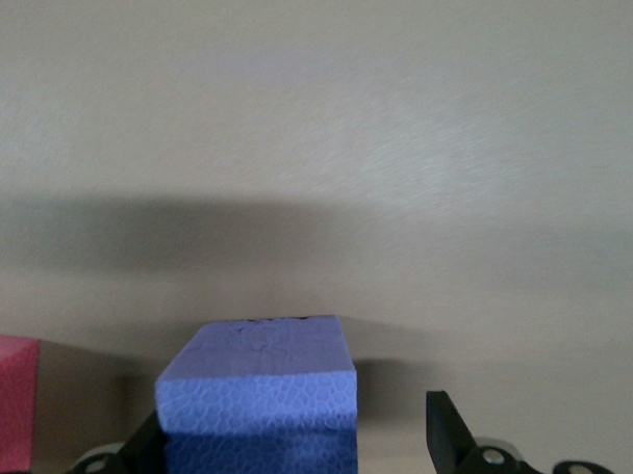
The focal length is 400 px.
The purple block at [258, 411] sits on which side of the fingers, left or right?
(A) right
(B) left
-> (B)
What's the camera depth reading for the purple block at [258, 411]?
(A) 5 inches
(B) 8 inches
-> (A)
